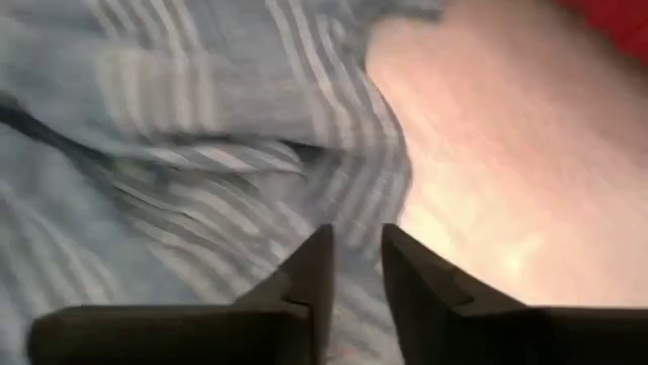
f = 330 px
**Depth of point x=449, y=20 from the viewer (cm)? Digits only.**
30.5

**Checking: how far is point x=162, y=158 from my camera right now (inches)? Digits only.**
9.8

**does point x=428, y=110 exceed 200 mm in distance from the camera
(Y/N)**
Y

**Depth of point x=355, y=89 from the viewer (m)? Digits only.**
0.273

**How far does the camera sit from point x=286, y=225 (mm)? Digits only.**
245

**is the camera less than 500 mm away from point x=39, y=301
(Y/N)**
Y

